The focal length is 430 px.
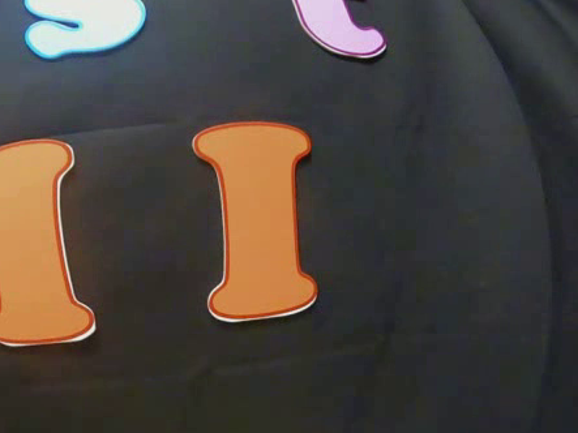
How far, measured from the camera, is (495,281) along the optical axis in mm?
677

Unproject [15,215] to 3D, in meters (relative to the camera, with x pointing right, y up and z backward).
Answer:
(-0.337, 0.016, -0.446)

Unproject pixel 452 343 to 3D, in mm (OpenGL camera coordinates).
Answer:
(311, -231, -695)

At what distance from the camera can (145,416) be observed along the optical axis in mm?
510

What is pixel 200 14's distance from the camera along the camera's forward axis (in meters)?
0.583

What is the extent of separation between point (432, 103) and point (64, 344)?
788mm

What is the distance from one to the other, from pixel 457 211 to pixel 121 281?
22.90 inches

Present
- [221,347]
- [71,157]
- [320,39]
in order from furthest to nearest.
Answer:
[320,39], [221,347], [71,157]

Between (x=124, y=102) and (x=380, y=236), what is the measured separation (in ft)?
1.473

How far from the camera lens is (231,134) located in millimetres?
582

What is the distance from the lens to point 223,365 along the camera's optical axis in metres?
0.562

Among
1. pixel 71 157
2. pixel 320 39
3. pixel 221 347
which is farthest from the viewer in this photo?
pixel 320 39

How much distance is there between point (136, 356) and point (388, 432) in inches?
20.65

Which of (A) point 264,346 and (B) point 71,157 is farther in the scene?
(A) point 264,346

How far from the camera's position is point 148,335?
51.6 cm

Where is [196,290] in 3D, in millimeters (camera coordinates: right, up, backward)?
(-125, -113, -549)

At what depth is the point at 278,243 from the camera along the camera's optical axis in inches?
23.76

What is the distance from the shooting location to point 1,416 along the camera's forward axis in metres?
0.425

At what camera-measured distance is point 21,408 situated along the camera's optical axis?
438 mm

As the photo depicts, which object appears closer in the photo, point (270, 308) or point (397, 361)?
point (270, 308)

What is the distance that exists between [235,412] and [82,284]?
12.64 inches

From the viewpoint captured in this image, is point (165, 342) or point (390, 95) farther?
point (390, 95)

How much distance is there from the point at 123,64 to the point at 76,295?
37.3 centimetres
